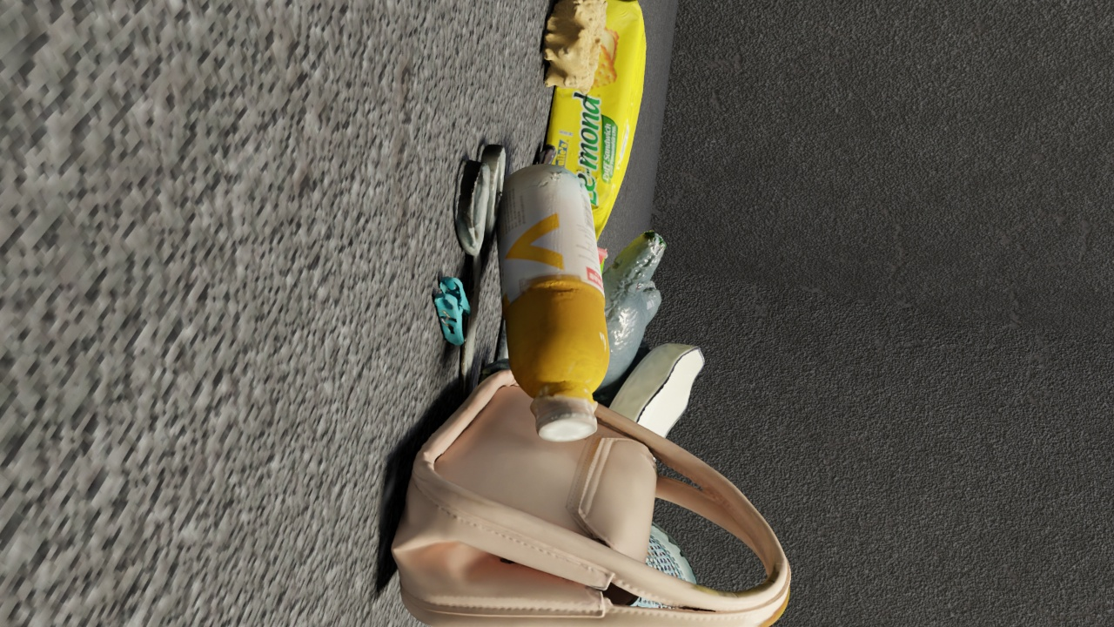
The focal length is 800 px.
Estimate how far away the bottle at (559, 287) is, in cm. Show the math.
Opposite edges: (538, 165), (565, 442)
Physical size ~ 18.3 cm
Size in the image = sqrt((565 - 538)**2 + (442 - 165)**2) = 278 px
Depth = focal length * physical size / size in the image = 800 * 18.3 / 278 = 52.7 cm
